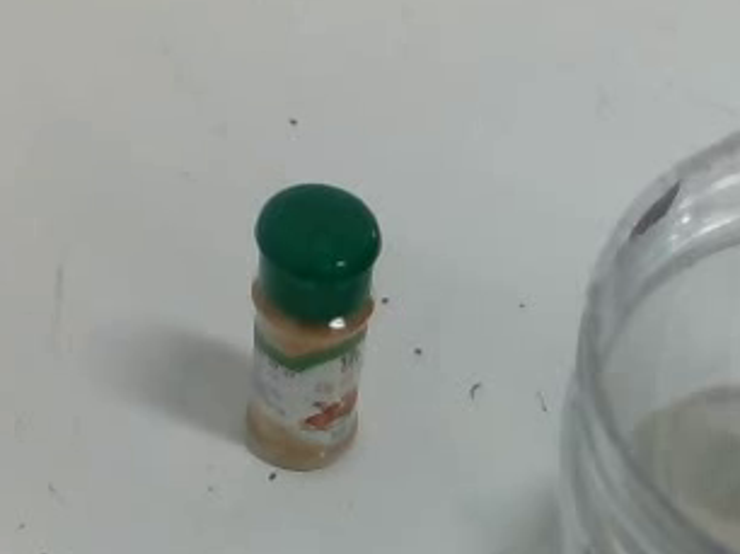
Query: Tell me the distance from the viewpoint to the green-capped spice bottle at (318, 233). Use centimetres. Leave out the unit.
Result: 42.4
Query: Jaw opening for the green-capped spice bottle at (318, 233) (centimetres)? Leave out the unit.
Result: 3.3
